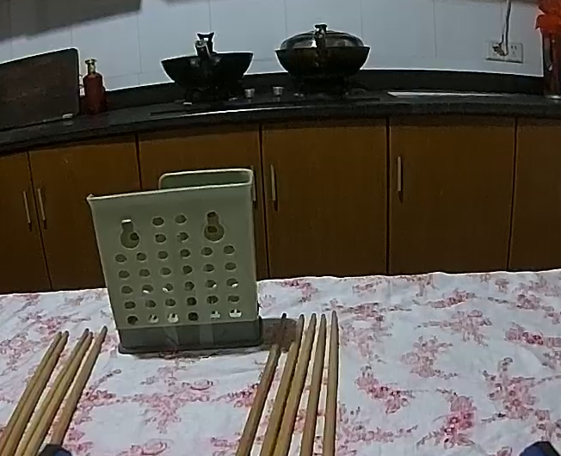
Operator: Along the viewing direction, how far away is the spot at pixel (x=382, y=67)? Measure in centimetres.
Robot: It's 205.1 centimetres away.
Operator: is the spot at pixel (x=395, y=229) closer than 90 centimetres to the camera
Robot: No.
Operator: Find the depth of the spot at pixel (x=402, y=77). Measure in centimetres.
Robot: Somewhere near 205.1 centimetres.
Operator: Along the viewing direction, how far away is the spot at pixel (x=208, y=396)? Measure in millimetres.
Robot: Close to 380 millimetres.
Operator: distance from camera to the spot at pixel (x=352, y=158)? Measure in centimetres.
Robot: The depth is 158.7 centimetres.
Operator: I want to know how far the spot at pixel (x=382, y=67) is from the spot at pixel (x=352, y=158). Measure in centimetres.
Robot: The distance is about 67.0 centimetres.
